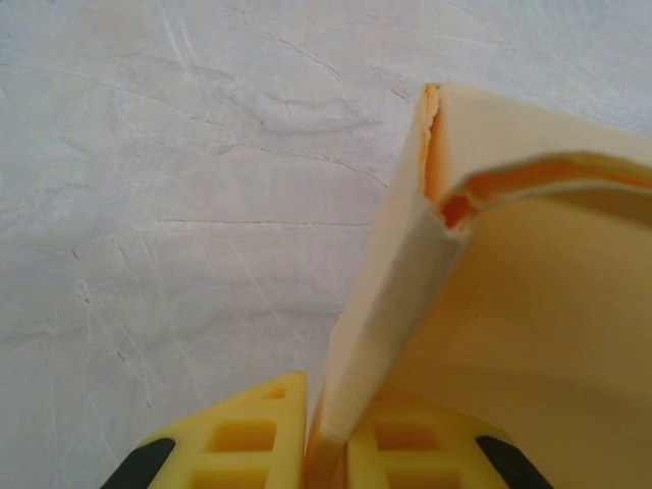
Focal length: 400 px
Prompt: Report the depth value at point 143,358. (in meters)
Response: 0.156 m from the camera.

Prompt: What's the distance to point 324,310 from the camera position in meters?
Response: That's 0.163 m.

Prompt: Assess if point 167,471 is at a larger distance from the camera than point 157,162.
Response: No.

Prompt: Point 344,272 and point 388,101: which of them is farther from the lens?
Response: Looks like point 388,101.

Prompt: What is the depth value of point 24,263 in meters?
Response: The depth is 0.183 m.

